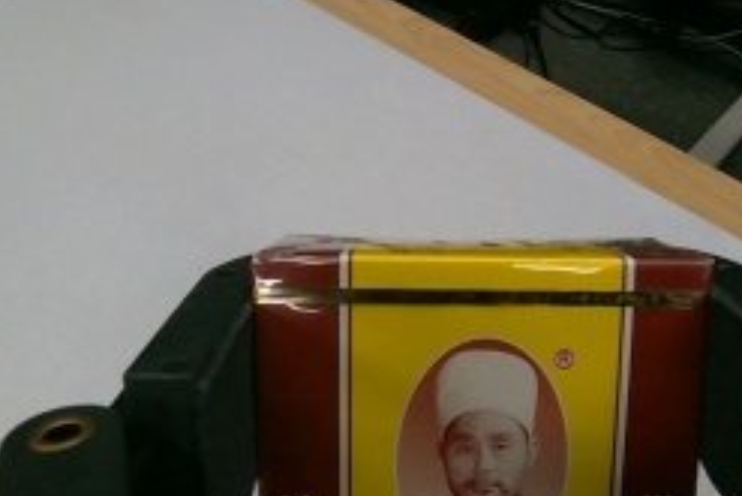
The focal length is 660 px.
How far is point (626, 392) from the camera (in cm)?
8.3
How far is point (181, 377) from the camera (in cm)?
6.5
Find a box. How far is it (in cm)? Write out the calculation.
Pixel: (482, 368)
Opposite edges: (259, 423), (698, 423)
Apparent span = 698 - 259 = 439 px
Physical span ≈ 5.6 cm
Depth = focal length · physical span / apparent span = 660 · 5.6 / 439 = 8.4 cm
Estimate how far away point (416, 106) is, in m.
0.394
